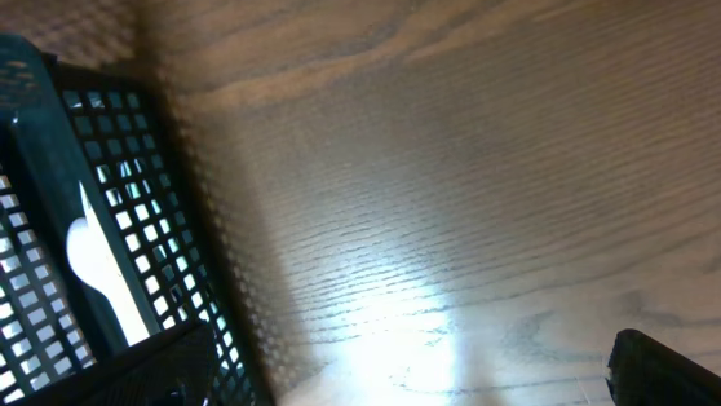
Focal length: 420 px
Sideways, where's the black basket at (84, 138) compared to the fingertips? I need it in mm.
left by 152 millimetres
Along the approach direction, how far must the gripper still advance to reach the black basket at (84, 138)? I need it in mm.
115 millimetres
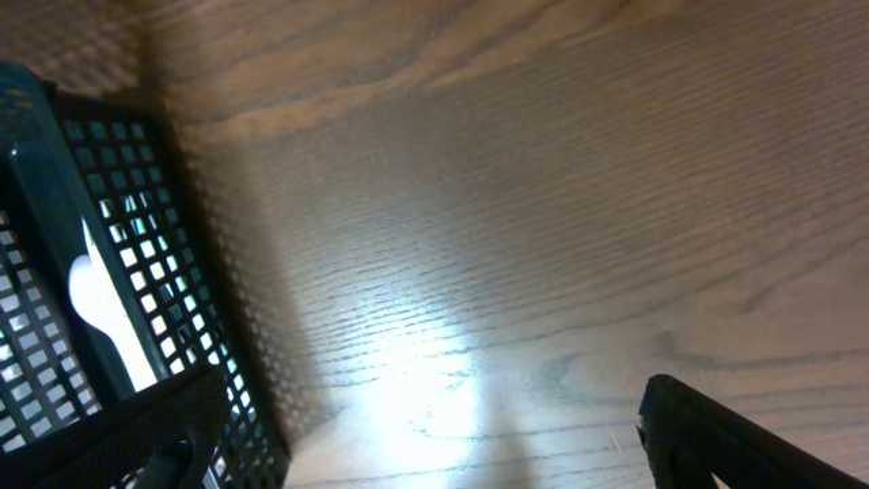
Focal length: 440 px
Sideways, where's the black basket at (88, 167) compared to the fingertips? I need it in mm.
left by 153 millimetres
Along the approach direction, how far must the gripper still advance to reach the black basket at (88, 167)? I need it in mm.
117 millimetres
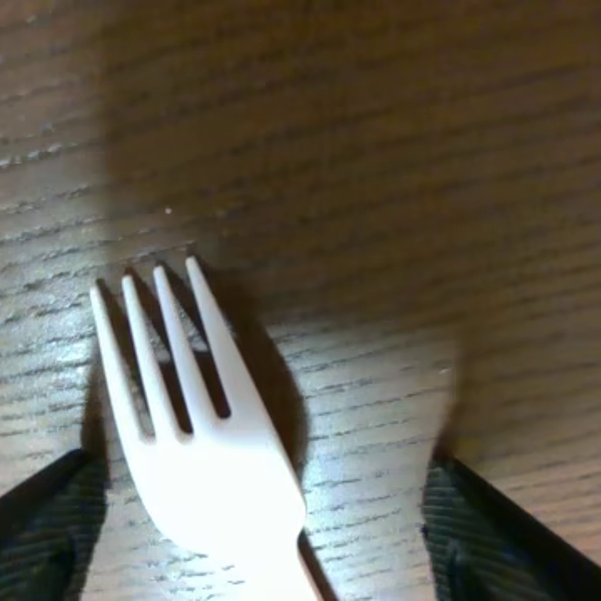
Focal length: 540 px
Sideways, where's the fork at (216, 481) compared to the fingertips? I need it in mm.
left by 7 millimetres
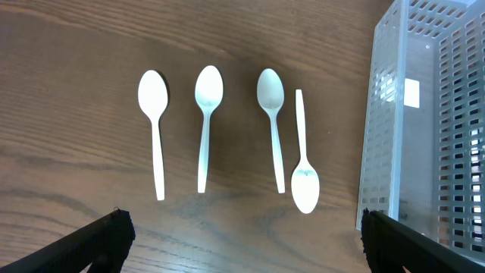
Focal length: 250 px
Sideways, where's the white plastic spoon at (152, 88) compared to the fingertips? I need it in mm.
left by 121 millimetres
